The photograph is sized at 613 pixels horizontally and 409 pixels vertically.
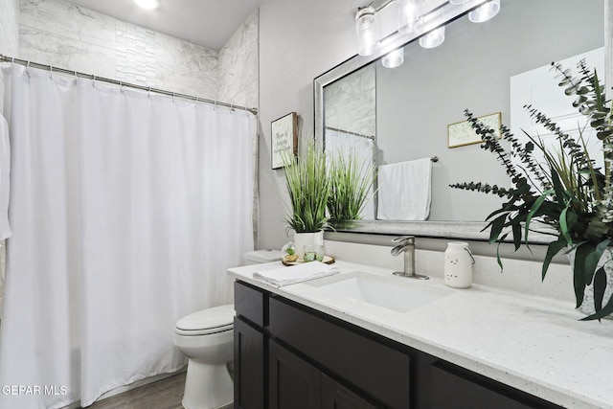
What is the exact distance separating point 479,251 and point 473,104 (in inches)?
21.2

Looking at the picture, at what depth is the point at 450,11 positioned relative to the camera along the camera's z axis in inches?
45.0

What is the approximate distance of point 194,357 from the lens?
1.63 meters

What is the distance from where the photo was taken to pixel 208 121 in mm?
2137

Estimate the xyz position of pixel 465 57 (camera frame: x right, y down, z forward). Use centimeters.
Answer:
(61, -56, 112)

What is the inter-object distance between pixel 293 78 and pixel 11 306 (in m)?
2.07

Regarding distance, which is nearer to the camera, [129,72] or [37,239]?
[37,239]

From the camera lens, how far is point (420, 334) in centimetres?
64

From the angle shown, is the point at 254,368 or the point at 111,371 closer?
the point at 254,368

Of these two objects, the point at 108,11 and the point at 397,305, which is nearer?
the point at 397,305

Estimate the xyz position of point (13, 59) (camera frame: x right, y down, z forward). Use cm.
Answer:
(-154, -76, 153)

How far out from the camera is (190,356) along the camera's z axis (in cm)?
164

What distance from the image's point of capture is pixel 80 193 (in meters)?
1.67

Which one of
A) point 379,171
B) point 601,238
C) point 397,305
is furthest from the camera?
point 379,171

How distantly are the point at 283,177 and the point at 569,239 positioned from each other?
5.58 ft

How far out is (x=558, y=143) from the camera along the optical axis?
89 centimetres

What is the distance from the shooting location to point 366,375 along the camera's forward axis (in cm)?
75

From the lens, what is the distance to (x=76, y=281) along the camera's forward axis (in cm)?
171

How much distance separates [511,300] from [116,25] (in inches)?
135

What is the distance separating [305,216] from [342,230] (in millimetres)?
218

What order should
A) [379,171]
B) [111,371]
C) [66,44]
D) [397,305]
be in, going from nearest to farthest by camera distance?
[397,305] → [379,171] → [111,371] → [66,44]

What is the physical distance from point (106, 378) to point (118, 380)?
0.07 metres

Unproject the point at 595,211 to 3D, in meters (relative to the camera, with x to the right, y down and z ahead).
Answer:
(0.69, 0.02, 0.70)
